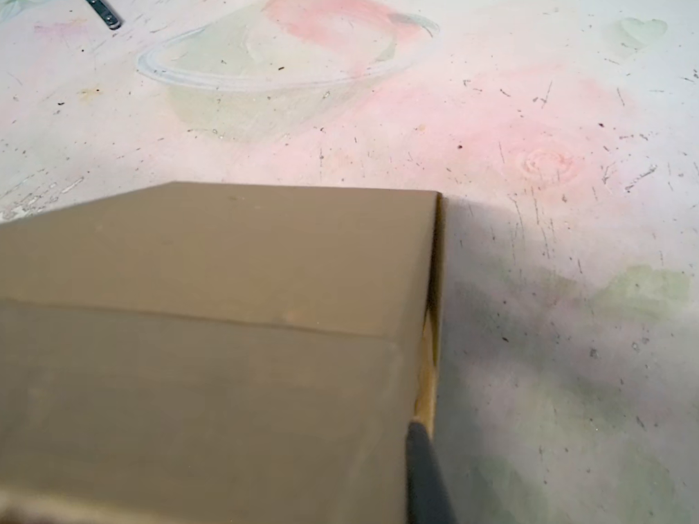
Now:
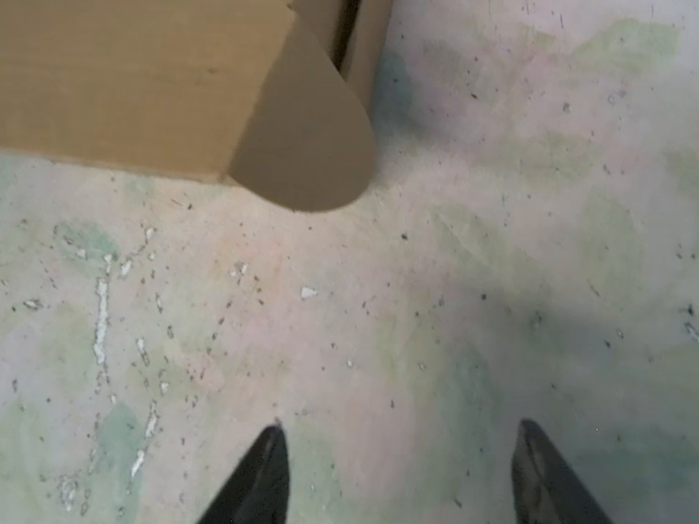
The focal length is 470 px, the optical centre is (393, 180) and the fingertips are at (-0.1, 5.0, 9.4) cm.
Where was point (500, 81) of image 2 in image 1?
[528, 324]
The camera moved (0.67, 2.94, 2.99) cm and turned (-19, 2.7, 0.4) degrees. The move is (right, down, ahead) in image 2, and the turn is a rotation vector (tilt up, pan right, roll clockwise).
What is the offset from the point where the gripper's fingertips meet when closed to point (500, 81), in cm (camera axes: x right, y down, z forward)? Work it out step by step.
Match in image 1: (528, 324)
Lens distortion: small, but non-square pixels can throw off triangulation
Depth ≈ 22.0 cm
Right of the camera ≈ 5.0 cm
Down from the camera ≈ -4.3 cm
Offset = (right, down, depth) − fingertips = (5.0, -4.3, 22.0) − (-0.1, 5.0, 9.4) = (5.1, -9.3, 12.6) cm
Would closing now pinch that exact spot? no
